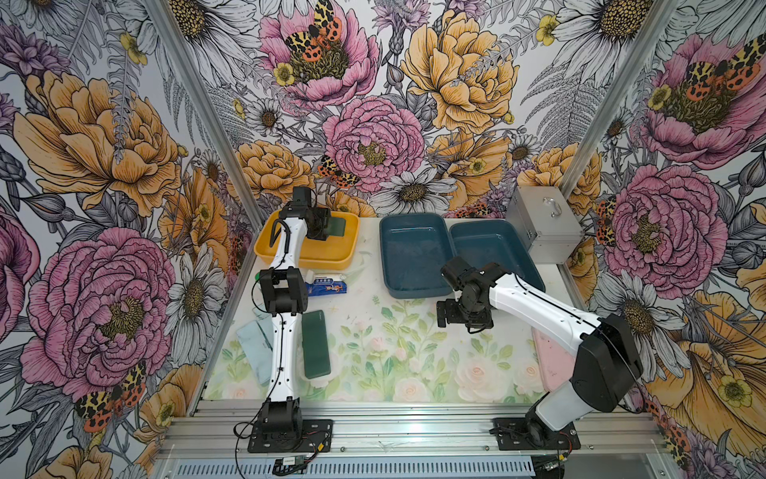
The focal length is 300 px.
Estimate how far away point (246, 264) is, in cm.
116.0
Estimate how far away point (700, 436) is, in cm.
66.5
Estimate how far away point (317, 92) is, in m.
0.892
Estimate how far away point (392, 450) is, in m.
0.737
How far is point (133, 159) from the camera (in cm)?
66.4
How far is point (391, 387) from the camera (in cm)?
82.9
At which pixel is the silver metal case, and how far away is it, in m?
(541, 216), 1.047 m
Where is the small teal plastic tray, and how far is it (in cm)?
(402, 234), 117.6 cm
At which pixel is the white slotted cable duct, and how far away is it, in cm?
(317, 468), 71.8 cm
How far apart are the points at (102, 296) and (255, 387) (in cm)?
42.0
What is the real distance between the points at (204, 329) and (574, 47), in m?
1.312
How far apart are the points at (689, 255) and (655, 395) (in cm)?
37.5
